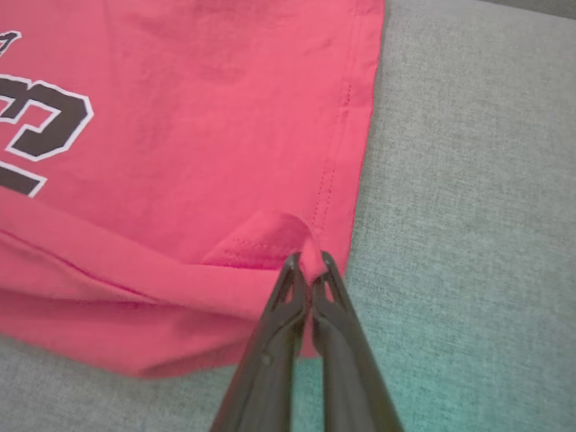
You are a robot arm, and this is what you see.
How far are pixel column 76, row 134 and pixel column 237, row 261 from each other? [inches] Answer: About 4.2 in.
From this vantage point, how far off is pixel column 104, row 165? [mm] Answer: About 151 mm.
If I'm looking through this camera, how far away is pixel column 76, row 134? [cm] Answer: About 16.0 cm.
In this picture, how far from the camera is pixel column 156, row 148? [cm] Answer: About 15.5 cm.
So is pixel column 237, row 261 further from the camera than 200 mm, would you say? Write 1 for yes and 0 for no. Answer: 0
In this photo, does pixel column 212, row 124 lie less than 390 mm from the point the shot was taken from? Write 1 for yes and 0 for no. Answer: 1
